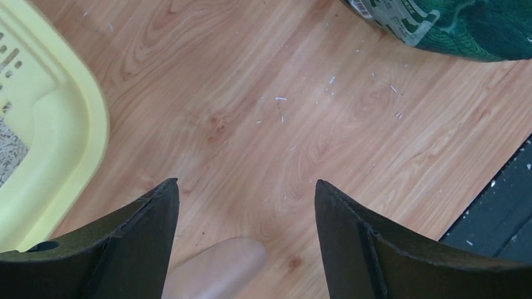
**Question:** Which side of the photo is the teal packet seen at [469, 12] on, right or left? Answer in JSON.
**Answer:** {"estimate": "right"}

**Question:** Should a planner that only sees the left half of the picture be able to grasp the teal packet seen at [469, 12]? Answer in JSON.
**Answer:** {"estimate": "no"}

